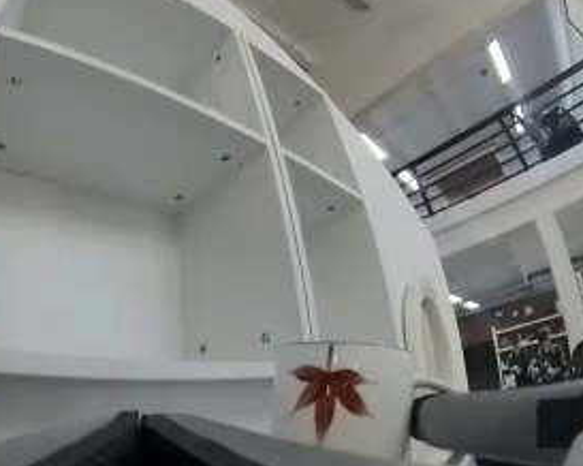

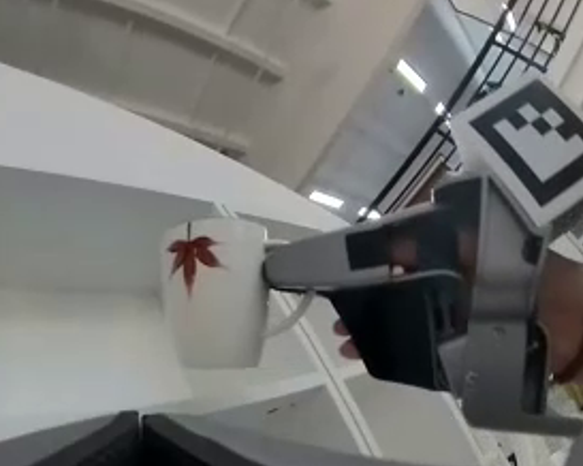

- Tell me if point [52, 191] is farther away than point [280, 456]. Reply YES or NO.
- YES
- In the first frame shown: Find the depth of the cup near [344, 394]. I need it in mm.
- 149 mm
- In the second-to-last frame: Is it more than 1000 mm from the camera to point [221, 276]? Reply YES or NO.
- NO
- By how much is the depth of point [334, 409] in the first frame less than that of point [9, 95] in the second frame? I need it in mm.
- 815 mm
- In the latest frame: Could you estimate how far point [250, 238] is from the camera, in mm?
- 210 mm
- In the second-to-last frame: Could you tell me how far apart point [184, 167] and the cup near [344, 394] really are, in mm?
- 440 mm
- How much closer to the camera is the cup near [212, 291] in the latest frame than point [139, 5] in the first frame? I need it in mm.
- 319 mm
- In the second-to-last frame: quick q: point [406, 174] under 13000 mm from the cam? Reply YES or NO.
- YES
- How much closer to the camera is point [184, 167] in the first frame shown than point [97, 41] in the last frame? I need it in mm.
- 3140 mm
